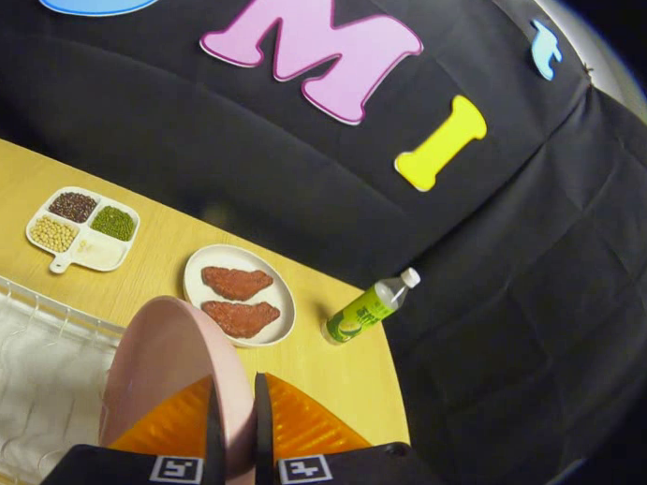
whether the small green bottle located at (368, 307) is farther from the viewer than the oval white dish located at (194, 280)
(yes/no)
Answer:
yes
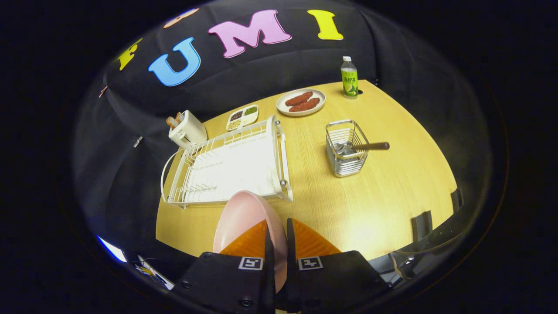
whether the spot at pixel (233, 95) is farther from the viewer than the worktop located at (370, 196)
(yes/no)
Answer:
yes
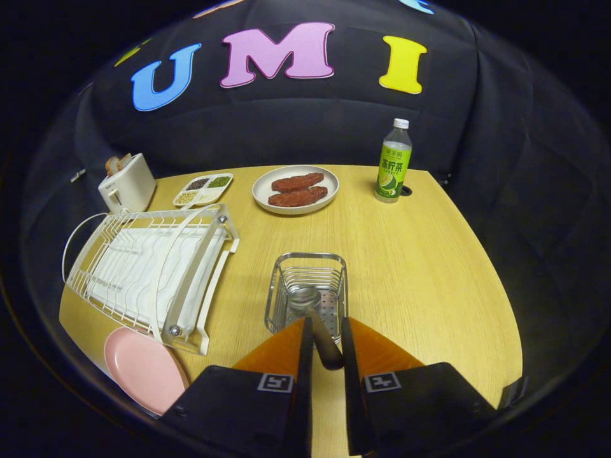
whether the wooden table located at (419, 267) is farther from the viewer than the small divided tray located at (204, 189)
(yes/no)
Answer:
no
